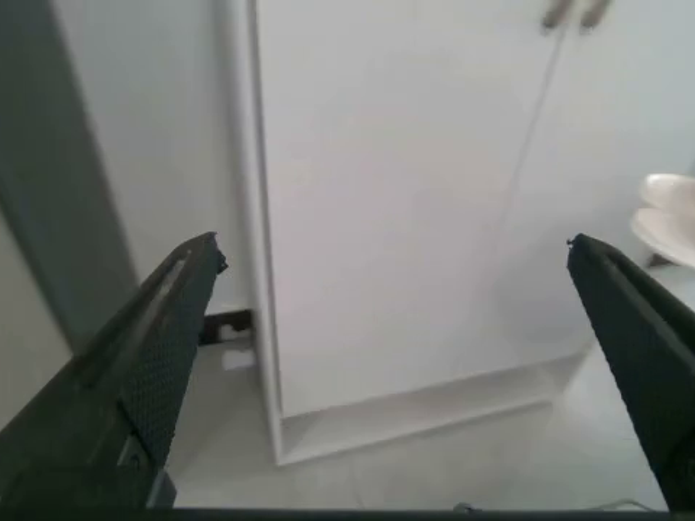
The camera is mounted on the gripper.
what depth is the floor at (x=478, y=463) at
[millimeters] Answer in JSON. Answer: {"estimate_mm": 738}
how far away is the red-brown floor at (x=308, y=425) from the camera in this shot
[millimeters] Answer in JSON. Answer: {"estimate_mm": null}
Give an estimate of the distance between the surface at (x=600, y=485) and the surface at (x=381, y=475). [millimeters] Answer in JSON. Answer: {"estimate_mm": 347}
